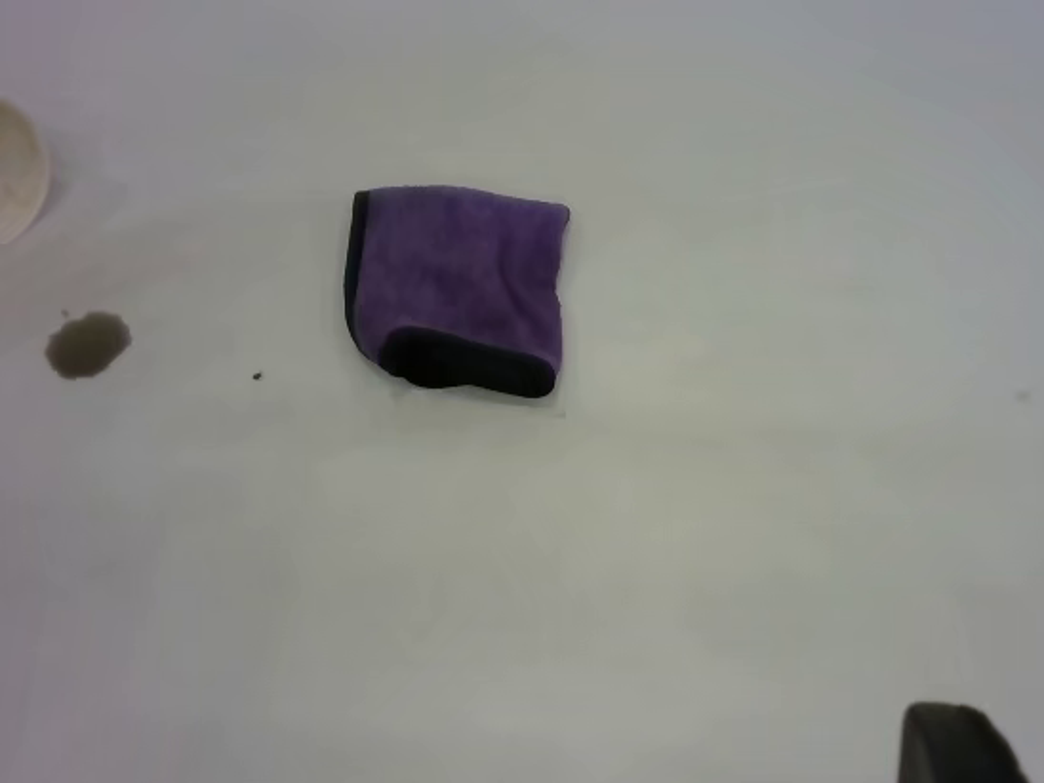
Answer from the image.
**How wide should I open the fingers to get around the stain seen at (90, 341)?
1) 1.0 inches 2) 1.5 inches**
2

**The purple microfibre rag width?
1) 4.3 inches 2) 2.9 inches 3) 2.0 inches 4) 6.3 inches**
1

